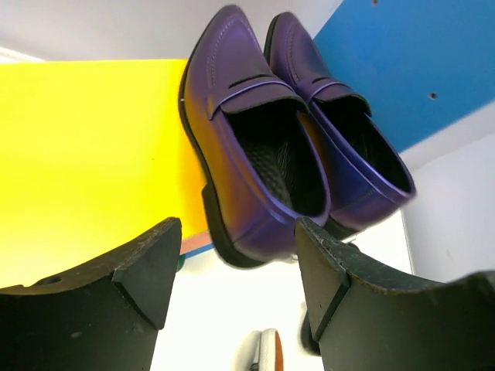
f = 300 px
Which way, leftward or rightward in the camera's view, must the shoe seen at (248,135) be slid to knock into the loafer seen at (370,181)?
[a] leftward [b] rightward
b
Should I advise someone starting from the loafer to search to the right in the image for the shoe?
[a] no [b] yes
a
